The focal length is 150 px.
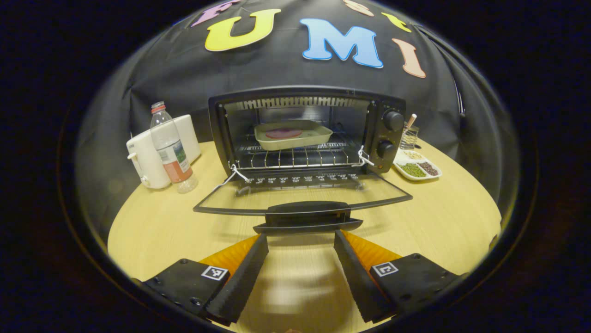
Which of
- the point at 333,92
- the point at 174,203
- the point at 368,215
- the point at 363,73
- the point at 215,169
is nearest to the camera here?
the point at 333,92

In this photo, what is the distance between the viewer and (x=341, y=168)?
0.30 meters

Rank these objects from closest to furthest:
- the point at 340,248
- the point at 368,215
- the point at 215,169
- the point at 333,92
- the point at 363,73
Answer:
the point at 340,248
the point at 333,92
the point at 368,215
the point at 215,169
the point at 363,73

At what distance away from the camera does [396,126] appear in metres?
0.21

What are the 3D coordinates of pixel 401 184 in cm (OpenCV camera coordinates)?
(24.4, 4.1, 27.8)

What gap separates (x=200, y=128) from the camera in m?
0.52

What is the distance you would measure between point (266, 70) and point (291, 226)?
56.2 cm

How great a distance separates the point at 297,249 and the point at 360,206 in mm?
108

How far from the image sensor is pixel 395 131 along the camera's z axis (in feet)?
0.74

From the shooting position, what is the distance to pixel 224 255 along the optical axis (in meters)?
0.09

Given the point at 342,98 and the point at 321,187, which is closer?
the point at 342,98

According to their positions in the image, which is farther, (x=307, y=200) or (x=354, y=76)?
(x=354, y=76)

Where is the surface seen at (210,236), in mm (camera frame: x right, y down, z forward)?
(-142, 126, 190)

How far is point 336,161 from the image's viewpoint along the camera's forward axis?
12.03 inches

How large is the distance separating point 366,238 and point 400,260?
5.26 inches

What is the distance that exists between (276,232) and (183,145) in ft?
1.39

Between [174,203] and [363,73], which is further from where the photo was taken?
[363,73]

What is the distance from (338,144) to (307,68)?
0.37 m

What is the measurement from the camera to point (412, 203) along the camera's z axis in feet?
0.74

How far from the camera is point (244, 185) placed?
295 mm

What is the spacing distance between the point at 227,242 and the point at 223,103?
249mm

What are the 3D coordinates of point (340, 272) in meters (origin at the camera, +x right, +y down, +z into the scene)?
(0.056, 0.147, 0.137)

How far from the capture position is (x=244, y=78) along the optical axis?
427mm
